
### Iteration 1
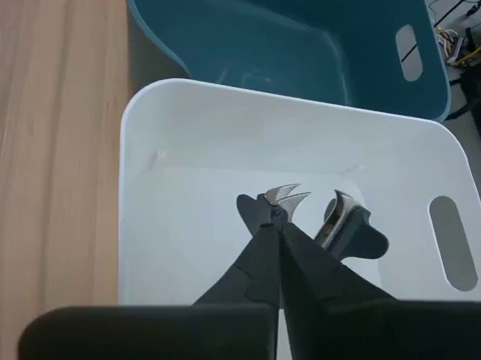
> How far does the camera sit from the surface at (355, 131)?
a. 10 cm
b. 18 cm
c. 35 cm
b. 18 cm

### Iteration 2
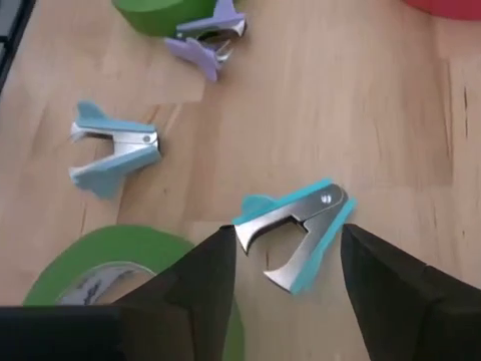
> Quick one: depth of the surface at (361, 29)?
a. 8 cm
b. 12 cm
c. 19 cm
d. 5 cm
c. 19 cm
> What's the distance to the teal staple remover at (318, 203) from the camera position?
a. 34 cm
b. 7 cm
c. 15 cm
c. 15 cm

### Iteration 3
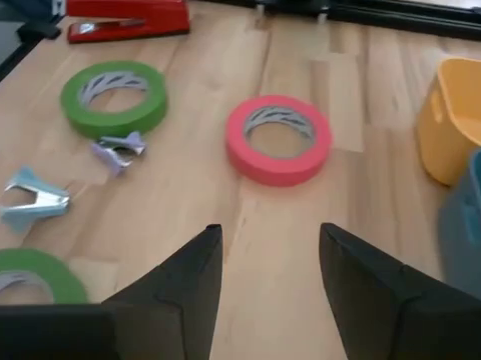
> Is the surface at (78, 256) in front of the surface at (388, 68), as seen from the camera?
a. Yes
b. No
a. Yes
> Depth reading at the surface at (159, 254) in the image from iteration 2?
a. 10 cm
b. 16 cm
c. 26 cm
b. 16 cm

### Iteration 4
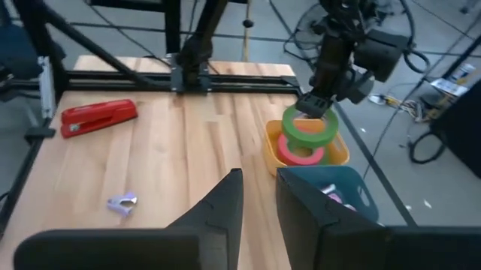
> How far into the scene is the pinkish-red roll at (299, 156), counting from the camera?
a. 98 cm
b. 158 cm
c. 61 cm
c. 61 cm
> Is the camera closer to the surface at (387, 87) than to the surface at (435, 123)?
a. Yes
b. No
b. No
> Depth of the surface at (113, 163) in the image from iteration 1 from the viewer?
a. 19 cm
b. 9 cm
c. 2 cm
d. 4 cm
a. 19 cm
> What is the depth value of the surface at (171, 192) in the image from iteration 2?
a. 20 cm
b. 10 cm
a. 20 cm
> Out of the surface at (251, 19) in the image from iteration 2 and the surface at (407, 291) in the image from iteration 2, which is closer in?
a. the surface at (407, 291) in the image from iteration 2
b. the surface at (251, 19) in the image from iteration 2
a. the surface at (407, 291) in the image from iteration 2
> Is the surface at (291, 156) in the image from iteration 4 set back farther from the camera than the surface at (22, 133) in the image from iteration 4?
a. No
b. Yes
a. No
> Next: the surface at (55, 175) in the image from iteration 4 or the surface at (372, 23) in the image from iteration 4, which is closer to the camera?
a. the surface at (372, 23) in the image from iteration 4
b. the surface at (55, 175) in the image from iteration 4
a. the surface at (372, 23) in the image from iteration 4
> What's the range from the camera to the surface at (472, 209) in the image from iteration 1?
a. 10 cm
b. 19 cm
b. 19 cm
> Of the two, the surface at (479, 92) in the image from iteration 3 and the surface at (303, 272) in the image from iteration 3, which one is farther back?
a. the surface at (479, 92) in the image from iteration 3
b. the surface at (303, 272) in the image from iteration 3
a. the surface at (479, 92) in the image from iteration 3
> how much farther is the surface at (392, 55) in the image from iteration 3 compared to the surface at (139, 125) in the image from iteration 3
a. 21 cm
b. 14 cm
b. 14 cm
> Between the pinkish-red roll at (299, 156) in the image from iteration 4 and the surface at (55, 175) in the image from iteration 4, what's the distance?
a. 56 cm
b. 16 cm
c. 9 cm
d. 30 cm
a. 56 cm
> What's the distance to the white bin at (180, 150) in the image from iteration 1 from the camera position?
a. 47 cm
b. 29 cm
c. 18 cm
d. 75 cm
c. 18 cm
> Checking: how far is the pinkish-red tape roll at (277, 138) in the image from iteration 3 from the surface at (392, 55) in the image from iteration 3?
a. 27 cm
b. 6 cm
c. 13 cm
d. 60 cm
a. 27 cm
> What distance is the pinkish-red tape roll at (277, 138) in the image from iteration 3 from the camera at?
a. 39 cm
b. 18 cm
a. 39 cm
